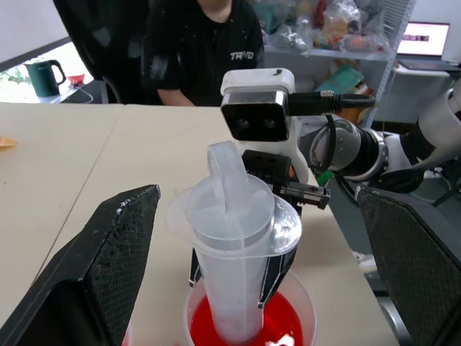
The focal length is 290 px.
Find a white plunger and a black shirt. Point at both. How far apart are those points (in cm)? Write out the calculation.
White plunger: pixel (230, 188), depth ≈ 12.6 cm
Black shirt: pixel (202, 42), depth ≈ 94.6 cm
Offset in the image plane ≈ 45.7 cm
Depth offset = 94.6 - 12.6 = 82.0 cm
Total distance = √(offset in the image plane² + depth offset²) = √(45.7² + 82.0²) = 93.9 cm
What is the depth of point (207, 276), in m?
0.16
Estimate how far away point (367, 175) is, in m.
0.35
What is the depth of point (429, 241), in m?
0.07
